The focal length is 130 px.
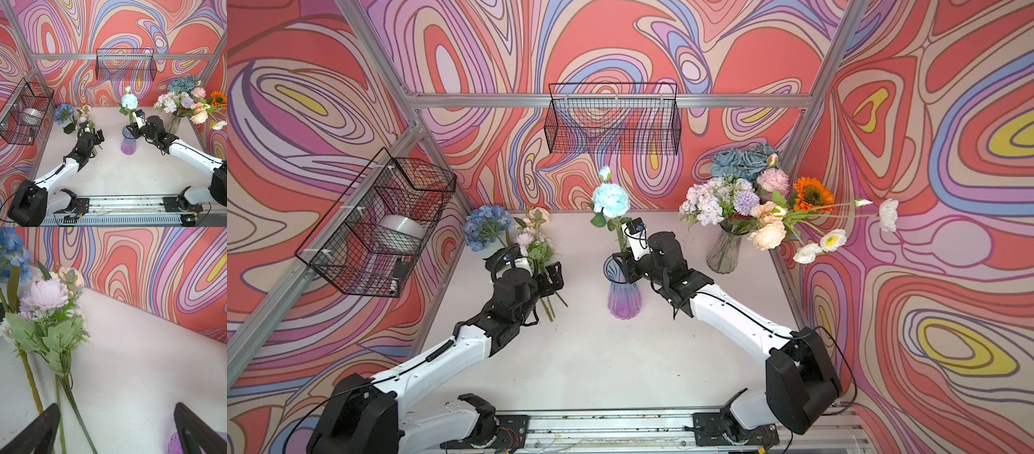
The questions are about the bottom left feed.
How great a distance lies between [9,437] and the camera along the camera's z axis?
188 mm

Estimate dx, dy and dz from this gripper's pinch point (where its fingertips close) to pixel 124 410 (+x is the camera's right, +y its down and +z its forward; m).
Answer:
(0.022, 0.086, 0.171)

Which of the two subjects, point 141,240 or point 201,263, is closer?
point 141,240

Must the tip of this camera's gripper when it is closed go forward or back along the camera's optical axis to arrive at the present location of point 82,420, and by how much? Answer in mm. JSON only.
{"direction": "forward", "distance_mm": 135}

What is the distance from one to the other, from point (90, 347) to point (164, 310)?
1.257 ft

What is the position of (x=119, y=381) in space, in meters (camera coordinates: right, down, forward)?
(0.014, 0.089, 0.297)

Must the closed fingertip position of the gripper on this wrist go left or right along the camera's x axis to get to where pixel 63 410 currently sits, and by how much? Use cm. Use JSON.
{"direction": "left", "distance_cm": 9.1}

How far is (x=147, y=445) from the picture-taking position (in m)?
0.245

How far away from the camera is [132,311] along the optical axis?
1.557 feet

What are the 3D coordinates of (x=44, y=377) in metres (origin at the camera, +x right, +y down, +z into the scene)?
(-0.131, 0.065, 0.246)

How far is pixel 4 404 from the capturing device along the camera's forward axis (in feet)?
0.672

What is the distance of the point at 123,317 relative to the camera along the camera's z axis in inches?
17.03

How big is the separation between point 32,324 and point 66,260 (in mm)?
316

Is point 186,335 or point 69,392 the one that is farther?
point 186,335

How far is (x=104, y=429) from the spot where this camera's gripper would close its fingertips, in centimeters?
17.4

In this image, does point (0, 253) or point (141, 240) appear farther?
point (141, 240)

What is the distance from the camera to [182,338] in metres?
0.500

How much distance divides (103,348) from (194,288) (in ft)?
1.354

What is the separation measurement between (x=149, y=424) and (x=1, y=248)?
0.477 metres

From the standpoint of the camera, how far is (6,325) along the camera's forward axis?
0.199 m

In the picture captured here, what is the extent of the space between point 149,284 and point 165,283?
0.189 ft

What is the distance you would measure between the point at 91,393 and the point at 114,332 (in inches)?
7.04

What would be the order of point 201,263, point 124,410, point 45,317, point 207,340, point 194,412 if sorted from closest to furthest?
point 45,317 → point 124,410 → point 194,412 → point 201,263 → point 207,340

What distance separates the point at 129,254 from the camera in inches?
15.87

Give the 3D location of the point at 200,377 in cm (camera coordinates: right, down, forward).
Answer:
(28.7, 11.4, 41.0)

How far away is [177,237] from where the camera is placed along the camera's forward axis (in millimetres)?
363

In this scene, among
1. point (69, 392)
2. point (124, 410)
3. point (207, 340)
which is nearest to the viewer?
point (69, 392)
